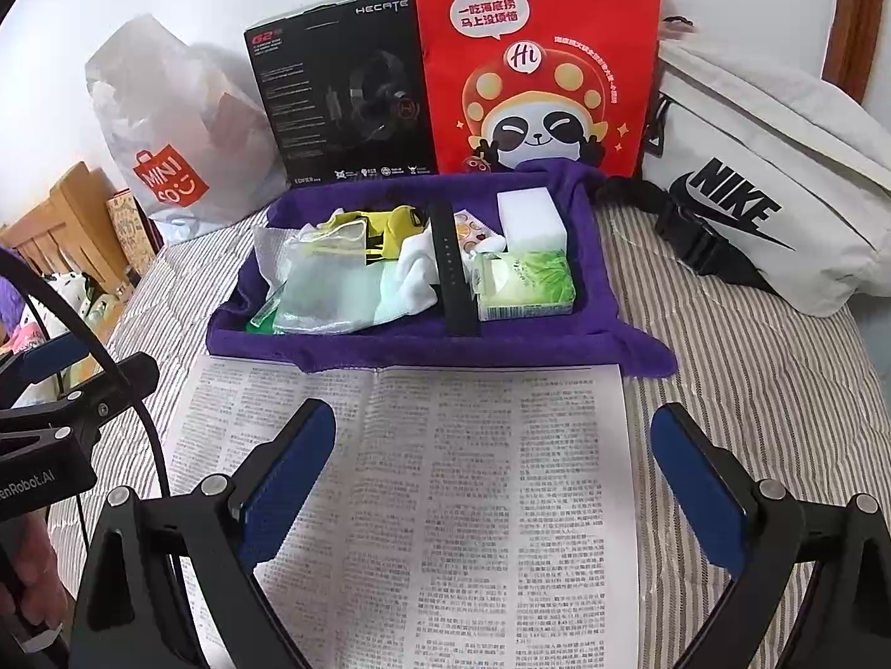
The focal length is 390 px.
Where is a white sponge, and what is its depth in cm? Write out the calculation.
Pixel: (533, 225)
Endpoints: (502, 225), (561, 219)
Apparent span = √((561 - 502)² + (225 - 219)²) = 59 px
True span ≈ 5.2 cm
Distance = focal length · true span / apparent span = 390 · 5.2 / 59 = 34.4 cm
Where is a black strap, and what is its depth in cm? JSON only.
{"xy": [694, 242], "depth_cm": 33.1}
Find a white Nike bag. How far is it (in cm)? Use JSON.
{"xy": [758, 148], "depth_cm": 27.0}
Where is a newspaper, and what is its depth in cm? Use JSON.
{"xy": [462, 537], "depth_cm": 20.2}
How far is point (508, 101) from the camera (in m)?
0.356
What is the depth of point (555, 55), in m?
0.317
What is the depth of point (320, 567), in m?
0.185
